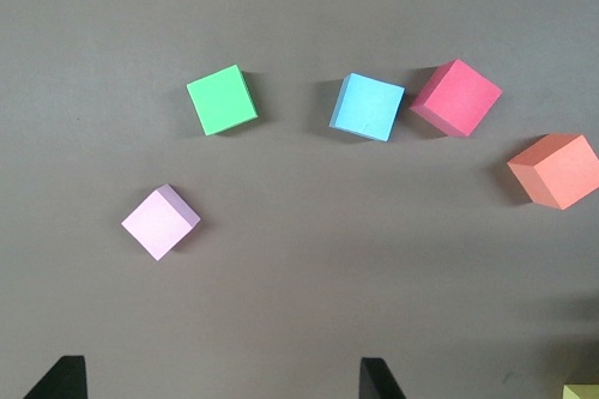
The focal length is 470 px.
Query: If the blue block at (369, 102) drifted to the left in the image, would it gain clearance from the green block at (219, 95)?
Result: no
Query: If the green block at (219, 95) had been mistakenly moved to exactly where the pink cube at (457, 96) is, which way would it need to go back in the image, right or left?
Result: left
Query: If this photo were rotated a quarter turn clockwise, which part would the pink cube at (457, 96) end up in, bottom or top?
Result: bottom
